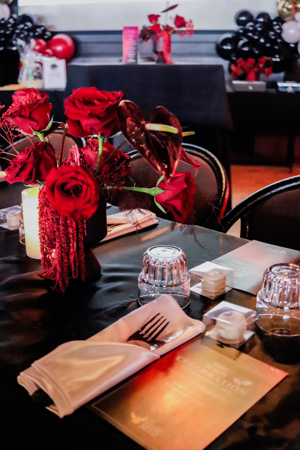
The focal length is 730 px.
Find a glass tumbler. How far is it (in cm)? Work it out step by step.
Location: (164, 275)
Endpoints: (161, 245), (182, 307)
Size in pixels = √((182 - 161)² + (307 - 245)²) = 65 px
True size ≈ 11.0 cm
Depth = focal length · true size / size in pixels = 730 · 11.0 / 65 = 123.5 cm
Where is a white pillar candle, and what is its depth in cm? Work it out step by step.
Location: (31, 221)
Endpoints: (29, 188), (34, 258)
Size in pixels = √((34 - 29)² + (258 - 188)²) = 70 px
True size ≈ 13.3 cm
Depth = focal length · true size / size in pixels = 730 · 13.3 / 70 = 138.7 cm
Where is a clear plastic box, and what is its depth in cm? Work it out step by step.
Location: (229, 324)
Endpoints: (202, 320), (255, 327)
Size in pixels = √((255 - 202)² + (327 - 320)²) = 53 px
True size ≈ 8.1 cm
Depth = focal length · true size / size in pixels = 730 · 8.1 / 53 = 111.6 cm
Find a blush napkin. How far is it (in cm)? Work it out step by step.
Location: (104, 356)
Endpoints: (31, 394), (186, 315)
Size in pixels = √((186 - 31)² + (394 - 315)²) = 174 px
True size ≈ 24.4 cm
Depth = focal length · true size / size in pixels = 730 · 24.4 / 174 = 102.4 cm
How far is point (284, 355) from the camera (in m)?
1.076
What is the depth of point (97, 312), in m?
1.199
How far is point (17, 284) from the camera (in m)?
1.297
